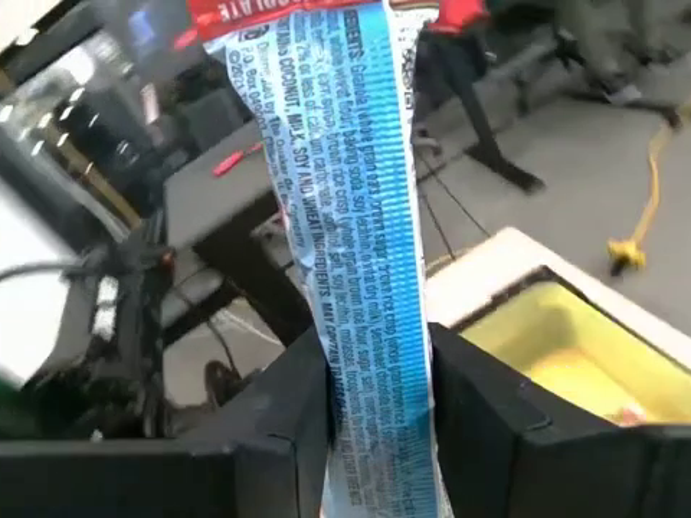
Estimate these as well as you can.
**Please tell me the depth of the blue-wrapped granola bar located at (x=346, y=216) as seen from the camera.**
0.076 m

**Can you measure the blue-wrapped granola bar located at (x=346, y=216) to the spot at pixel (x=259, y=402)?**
0.032 m

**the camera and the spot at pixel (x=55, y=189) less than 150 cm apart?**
Nope

